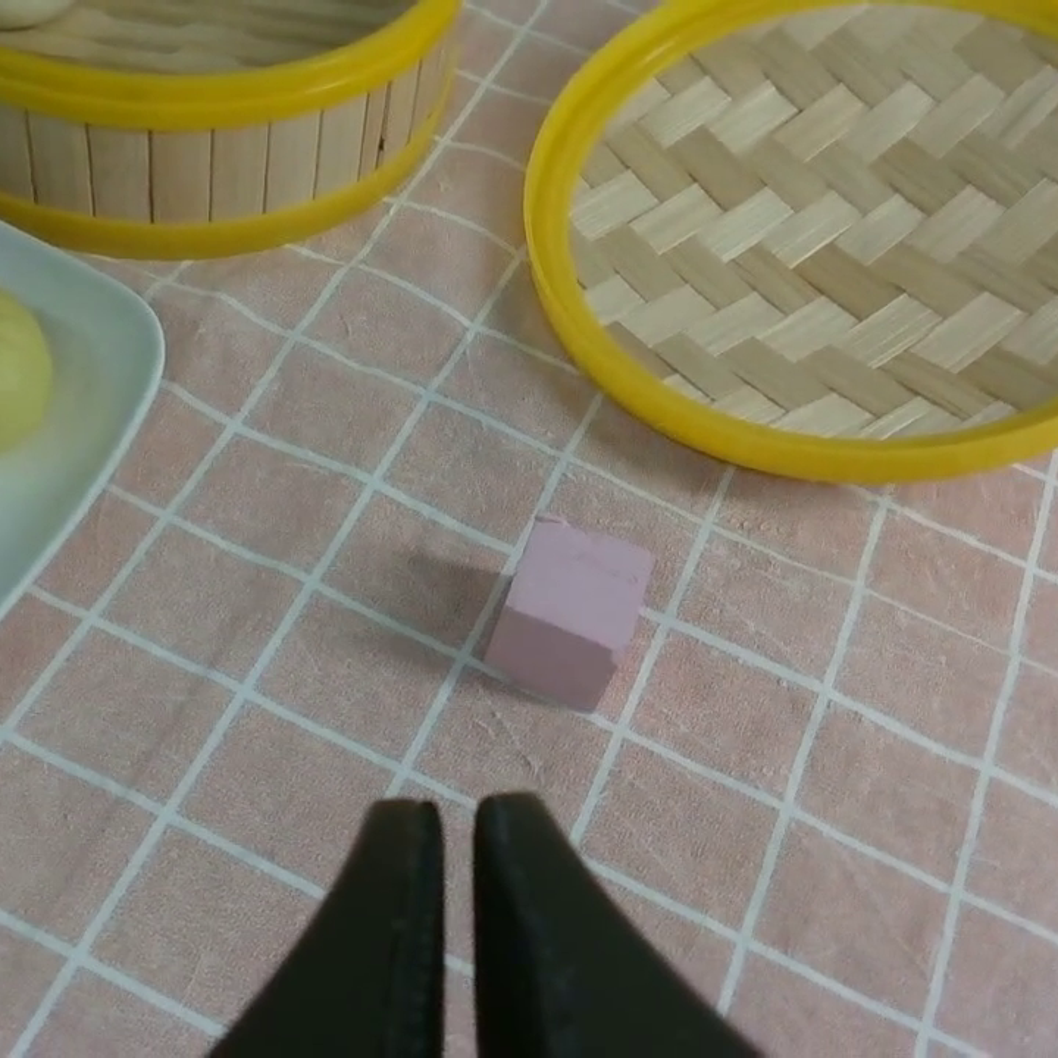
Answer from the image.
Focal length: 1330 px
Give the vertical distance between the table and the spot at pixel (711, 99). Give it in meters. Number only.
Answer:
0.026
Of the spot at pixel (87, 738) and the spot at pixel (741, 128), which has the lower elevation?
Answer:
spot at pixel (87, 738)
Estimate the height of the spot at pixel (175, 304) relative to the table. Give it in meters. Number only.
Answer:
0.000
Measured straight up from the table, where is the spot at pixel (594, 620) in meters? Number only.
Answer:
0.035
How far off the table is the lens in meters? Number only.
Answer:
0.328
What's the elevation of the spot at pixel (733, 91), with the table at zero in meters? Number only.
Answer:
0.028
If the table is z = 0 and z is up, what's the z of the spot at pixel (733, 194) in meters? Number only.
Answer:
0.017
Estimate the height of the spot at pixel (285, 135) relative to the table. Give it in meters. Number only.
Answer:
0.046
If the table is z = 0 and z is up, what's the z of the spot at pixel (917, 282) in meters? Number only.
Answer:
0.027
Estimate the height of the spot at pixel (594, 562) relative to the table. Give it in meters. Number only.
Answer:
0.035
